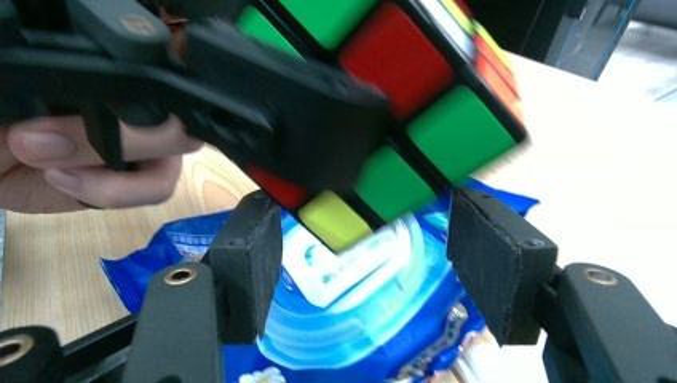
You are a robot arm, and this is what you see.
Q: Report the depth difference of the surface at <125, 244> with respect to the surface at <481, 205>. (Unit: centimetres)
A: Around 11.1cm, I think.
Q: Is the surface at <467, 243> nearer to the camera than the surface at <115, 281>, or the other way round?
A: It looks like the surface at <467, 243> is nearer.
Q: How far back from the lens is the surface at <505, 321>? (Unit: centimetres)
A: The surface at <505, 321> sits about 8.9cm away.
Q: Please tell me whether the surface at <193, 235> or the surface at <588, 93> is farther from the camera.
A: I'd go with the surface at <588, 93>.
Q: Tell me the distance between the surface at <505, 321> and the surface at <125, 244>. (Unit: centimetres)
A: Just about 21.8cm.
